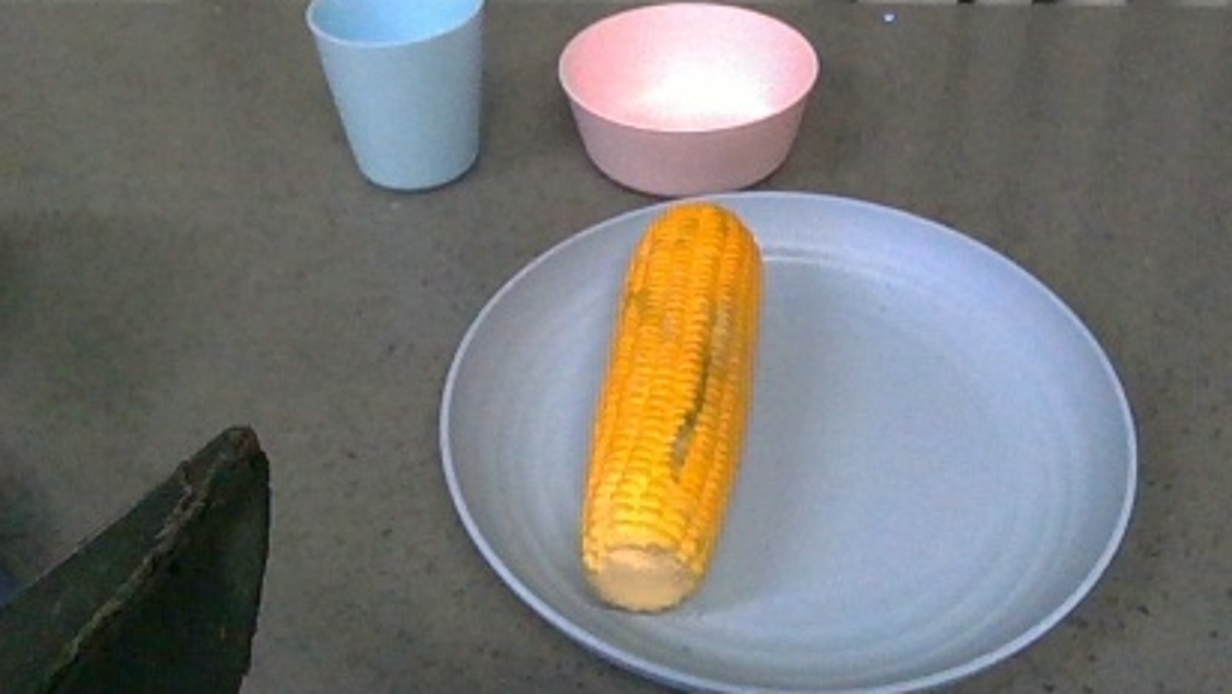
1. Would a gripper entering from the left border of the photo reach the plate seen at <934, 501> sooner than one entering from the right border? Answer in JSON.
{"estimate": "no"}
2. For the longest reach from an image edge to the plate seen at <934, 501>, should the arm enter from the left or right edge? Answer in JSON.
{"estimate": "left"}
